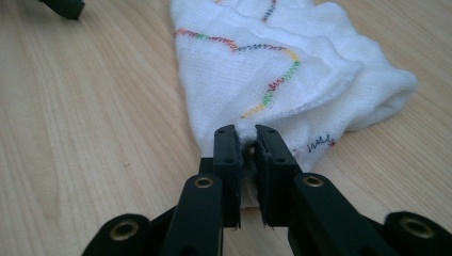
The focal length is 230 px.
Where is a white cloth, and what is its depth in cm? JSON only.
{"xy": [281, 69], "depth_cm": 10.8}
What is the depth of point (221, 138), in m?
0.09
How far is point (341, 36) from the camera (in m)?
0.15
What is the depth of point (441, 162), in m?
0.14
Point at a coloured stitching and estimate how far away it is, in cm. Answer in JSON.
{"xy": [182, 32], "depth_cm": 15.4}
